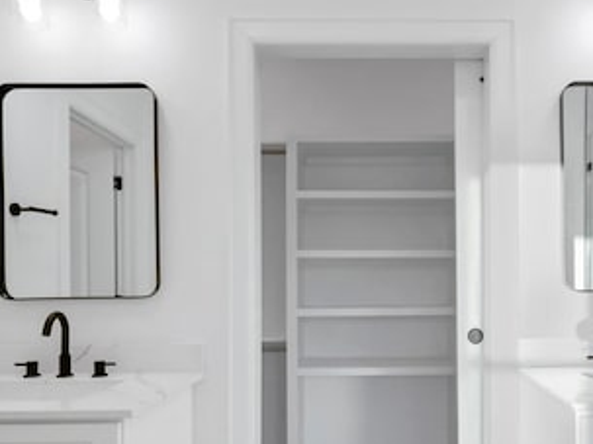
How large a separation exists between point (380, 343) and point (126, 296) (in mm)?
1740

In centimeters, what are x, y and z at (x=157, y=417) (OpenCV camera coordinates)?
(-39, 56, 193)

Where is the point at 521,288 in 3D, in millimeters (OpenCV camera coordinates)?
(797, 234, 2252)

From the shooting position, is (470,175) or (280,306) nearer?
(470,175)

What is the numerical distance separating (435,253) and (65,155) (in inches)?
72.0

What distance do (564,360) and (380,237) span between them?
5.34 ft

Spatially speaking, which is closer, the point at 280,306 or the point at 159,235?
the point at 159,235

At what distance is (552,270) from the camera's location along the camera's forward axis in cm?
224

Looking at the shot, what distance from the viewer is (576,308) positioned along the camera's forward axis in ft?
7.27

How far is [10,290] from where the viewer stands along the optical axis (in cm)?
242

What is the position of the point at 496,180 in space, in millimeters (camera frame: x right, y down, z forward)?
(707, -145, 2294)

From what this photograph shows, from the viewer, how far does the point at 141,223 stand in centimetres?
240

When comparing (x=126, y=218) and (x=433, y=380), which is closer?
(x=126, y=218)

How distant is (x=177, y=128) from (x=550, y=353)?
1.53 m

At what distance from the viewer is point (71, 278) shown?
2.41m

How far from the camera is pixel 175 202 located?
242 centimetres

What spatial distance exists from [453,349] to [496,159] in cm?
160

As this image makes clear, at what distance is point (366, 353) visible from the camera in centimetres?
370

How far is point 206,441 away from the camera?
7.54 ft

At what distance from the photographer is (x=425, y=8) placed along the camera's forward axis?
239 cm

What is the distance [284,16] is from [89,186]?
900mm
